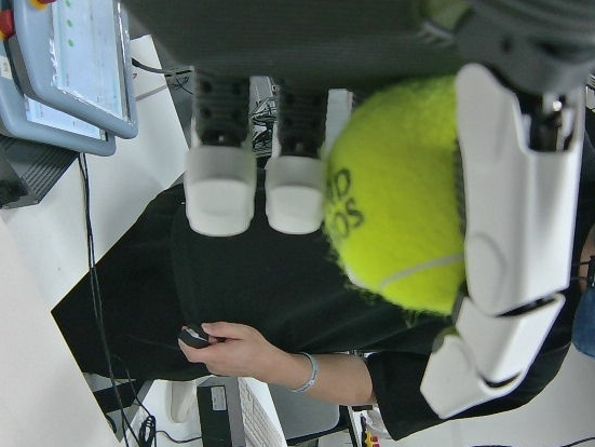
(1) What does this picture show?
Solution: A robotic hand with white-tipped fingers holds a tennis ball in front of a person in dark clothes, with cables and tablet-like screens on a white surface nearby.
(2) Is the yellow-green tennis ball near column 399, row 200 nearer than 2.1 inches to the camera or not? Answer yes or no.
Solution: no
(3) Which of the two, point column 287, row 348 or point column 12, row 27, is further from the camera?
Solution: point column 287, row 348
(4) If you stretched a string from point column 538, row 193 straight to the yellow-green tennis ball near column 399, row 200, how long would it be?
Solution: about 1.4 inches
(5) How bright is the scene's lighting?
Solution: Bright and evenly lit
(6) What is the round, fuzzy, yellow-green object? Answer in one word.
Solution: Ball
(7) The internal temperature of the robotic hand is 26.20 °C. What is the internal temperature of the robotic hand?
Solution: 26.20 °C
